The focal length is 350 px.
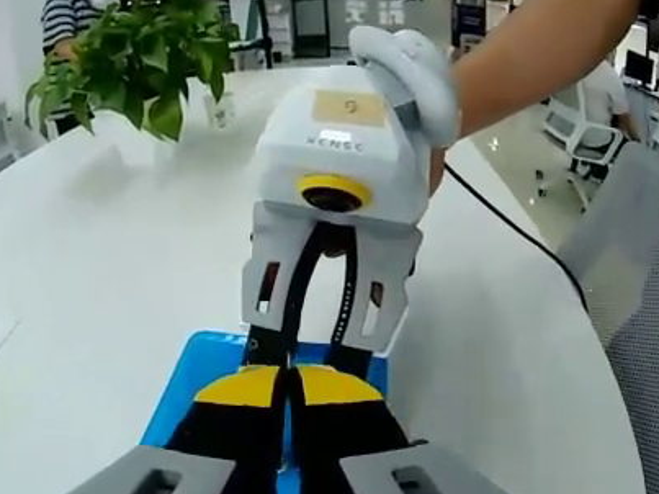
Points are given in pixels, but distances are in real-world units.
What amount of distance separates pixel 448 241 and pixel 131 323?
33.7cm

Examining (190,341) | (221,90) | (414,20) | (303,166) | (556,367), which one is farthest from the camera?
(414,20)

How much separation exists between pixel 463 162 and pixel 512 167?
2.287 m

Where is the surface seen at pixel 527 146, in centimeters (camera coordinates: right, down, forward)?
(192.2, -88.8, 281.5)

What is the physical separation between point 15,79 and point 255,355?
3283mm

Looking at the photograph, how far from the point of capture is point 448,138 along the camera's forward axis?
0.417ft

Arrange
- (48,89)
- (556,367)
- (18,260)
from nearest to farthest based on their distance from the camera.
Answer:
(556,367)
(18,260)
(48,89)

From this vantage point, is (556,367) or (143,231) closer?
(556,367)

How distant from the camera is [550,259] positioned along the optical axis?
0.340 meters

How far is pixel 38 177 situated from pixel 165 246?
1.686 feet

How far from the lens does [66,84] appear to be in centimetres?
37.6

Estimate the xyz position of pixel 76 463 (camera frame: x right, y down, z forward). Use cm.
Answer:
(-16.6, 16.0, 15.6)

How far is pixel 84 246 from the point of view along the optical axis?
362 millimetres

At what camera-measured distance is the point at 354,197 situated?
0.405 feet

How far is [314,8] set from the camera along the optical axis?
4976 millimetres

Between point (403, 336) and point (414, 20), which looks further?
point (414, 20)

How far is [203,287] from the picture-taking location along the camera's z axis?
0.317 meters

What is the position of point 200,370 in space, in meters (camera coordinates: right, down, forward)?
(-0.079, 0.081, 0.200)

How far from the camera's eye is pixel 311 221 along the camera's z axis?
174mm

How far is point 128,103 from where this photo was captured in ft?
1.365

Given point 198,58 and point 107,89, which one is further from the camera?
point 198,58

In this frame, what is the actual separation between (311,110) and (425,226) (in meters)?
0.309

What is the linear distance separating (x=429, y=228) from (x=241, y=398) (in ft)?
1.131
